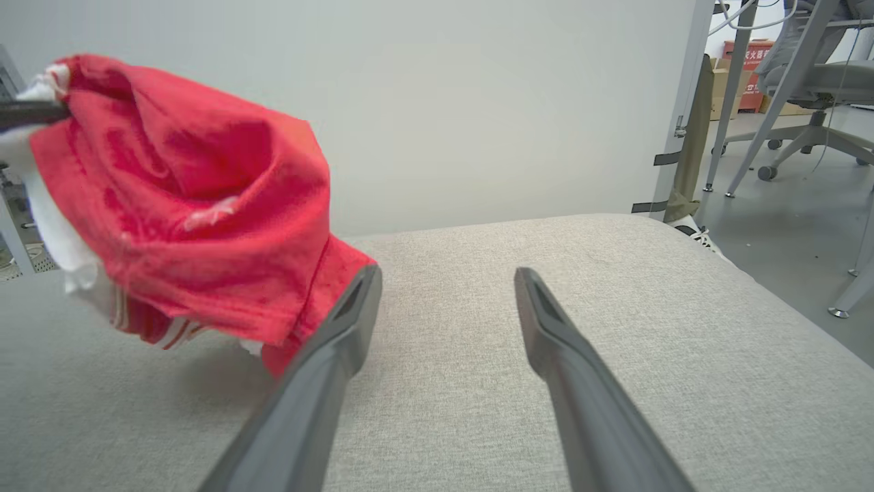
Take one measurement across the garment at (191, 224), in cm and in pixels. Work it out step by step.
True size ≈ 14.6 cm
Opposite edges: (150, 341), (236, 97)
Apparent size = √((236 - 150)² + (341 - 97)²) = 259 px
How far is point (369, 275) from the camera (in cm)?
10.1
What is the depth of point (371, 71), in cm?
54.4
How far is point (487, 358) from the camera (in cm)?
25.4
